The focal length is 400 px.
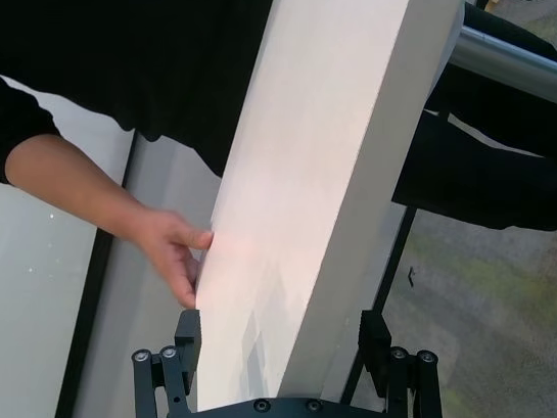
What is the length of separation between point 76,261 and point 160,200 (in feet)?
1.094

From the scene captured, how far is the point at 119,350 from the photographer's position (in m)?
1.325

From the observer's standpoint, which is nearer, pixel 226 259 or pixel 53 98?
pixel 226 259

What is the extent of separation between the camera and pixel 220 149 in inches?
23.13

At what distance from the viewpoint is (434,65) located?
0.118m

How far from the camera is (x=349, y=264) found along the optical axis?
4.93 inches

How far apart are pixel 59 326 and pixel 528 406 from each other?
1.326m

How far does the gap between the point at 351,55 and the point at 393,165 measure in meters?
0.053

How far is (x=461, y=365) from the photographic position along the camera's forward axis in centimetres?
110.0

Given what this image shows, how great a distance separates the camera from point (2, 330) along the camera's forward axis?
1.225 metres

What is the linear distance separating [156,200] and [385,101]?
1.221m

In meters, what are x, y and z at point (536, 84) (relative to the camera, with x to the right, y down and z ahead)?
(0.210, -0.102, 0.341)

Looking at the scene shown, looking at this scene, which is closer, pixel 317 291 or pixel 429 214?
pixel 317 291

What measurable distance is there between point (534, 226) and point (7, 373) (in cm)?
155.9

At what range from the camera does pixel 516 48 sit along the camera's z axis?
13.09 inches

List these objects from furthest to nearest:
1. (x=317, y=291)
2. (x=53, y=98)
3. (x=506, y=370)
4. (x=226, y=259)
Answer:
(x=53, y=98) → (x=506, y=370) → (x=226, y=259) → (x=317, y=291)

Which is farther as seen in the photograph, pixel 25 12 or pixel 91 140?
pixel 91 140

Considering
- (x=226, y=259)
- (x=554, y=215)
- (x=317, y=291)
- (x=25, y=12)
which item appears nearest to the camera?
(x=317, y=291)

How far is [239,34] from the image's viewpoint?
19.86 inches

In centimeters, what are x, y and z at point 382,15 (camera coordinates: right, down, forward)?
(3.3, -6.2, 13.2)

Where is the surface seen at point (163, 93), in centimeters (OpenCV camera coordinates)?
(-15.2, -15.2, 52.3)

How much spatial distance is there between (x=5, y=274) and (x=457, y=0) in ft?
4.714

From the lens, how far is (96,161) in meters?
1.186
